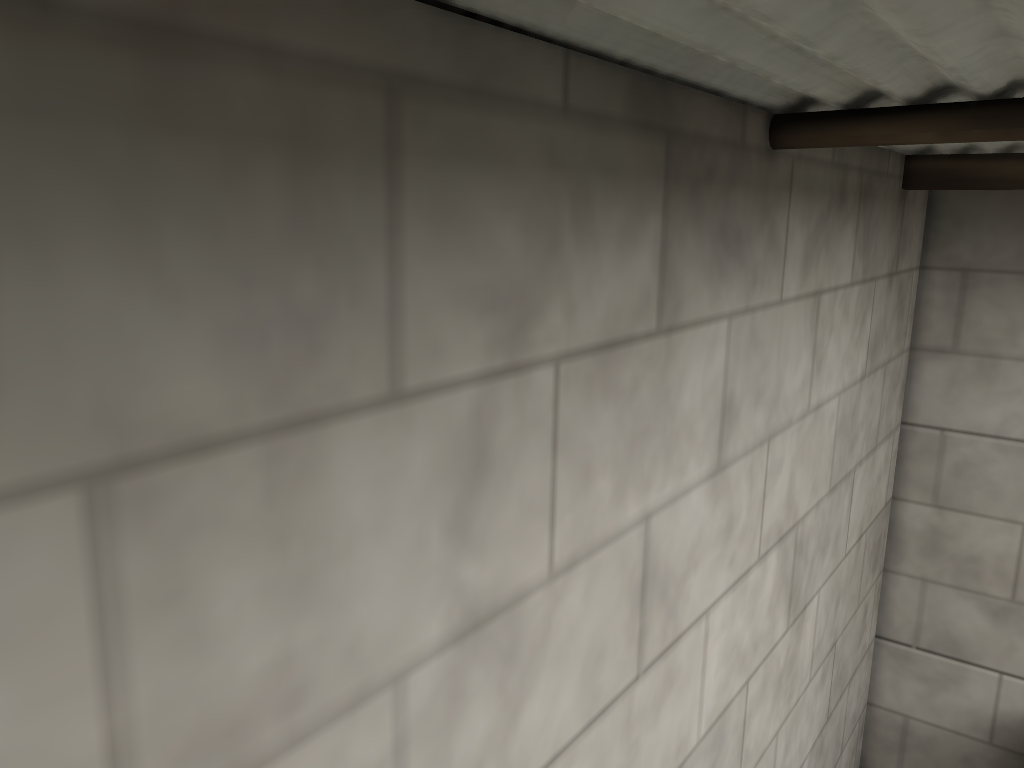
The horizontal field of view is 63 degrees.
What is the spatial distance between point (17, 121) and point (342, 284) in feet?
0.631

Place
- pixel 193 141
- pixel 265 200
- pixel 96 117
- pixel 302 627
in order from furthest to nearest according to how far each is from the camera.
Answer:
pixel 302 627, pixel 265 200, pixel 193 141, pixel 96 117

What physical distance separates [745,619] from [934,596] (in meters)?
1.179

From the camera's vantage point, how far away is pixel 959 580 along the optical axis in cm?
210.8

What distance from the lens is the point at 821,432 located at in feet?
4.845

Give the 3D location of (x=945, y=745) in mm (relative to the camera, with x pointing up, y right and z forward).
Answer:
(-958, 1148, 2192)

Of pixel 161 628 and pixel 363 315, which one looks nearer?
pixel 161 628

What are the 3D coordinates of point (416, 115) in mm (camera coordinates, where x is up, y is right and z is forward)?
(171, -61, 526)

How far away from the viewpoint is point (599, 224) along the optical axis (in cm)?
73.4

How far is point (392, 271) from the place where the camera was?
52.8 centimetres

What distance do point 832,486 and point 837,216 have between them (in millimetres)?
536

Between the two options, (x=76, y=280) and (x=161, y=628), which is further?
(x=161, y=628)

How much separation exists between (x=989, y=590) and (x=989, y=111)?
1.594 metres

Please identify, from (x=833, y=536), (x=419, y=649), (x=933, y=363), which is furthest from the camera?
(x=933, y=363)

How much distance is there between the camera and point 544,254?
0.668 m

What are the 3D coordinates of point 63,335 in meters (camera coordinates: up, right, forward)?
(0.021, -0.197, 0.364)

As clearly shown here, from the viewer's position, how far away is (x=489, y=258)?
60.9 centimetres

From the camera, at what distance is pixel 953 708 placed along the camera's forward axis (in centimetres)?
216.6

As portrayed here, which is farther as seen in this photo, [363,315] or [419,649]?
[419,649]

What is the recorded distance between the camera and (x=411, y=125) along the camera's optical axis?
1.719ft

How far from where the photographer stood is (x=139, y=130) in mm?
380

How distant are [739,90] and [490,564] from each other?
1.901ft

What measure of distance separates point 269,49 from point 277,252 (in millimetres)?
105
